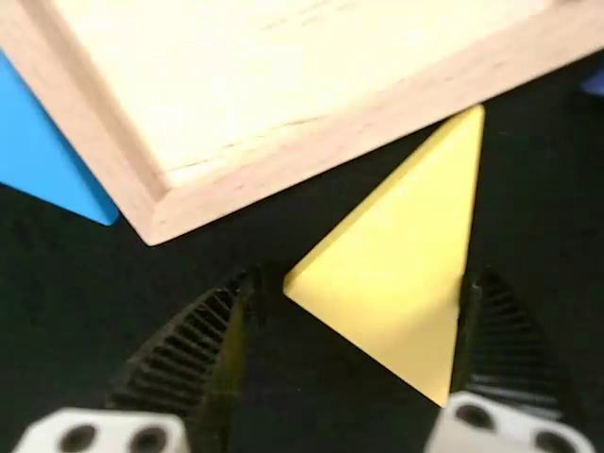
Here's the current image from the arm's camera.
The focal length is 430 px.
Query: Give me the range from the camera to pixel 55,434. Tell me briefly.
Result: The distance between the lens and pixel 55,434 is 7.3 centimetres.
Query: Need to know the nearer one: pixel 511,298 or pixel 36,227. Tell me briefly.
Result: Depth-wise, of pixel 511,298 and pixel 36,227, the nearer is pixel 511,298.
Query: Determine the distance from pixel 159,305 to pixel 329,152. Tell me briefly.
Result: Measured point to point, pixel 159,305 and pixel 329,152 are 7.7 centimetres apart.
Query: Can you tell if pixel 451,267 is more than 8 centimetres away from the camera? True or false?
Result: True.
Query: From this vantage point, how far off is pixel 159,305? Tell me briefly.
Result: From the viewpoint of this photo, pixel 159,305 is 14.2 centimetres away.
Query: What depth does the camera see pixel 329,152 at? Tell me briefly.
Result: Pixel 329,152 appears at a camera distance of 11.0 centimetres.
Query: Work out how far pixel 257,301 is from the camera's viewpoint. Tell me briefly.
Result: The range from the camera to pixel 257,301 is 12.2 centimetres.
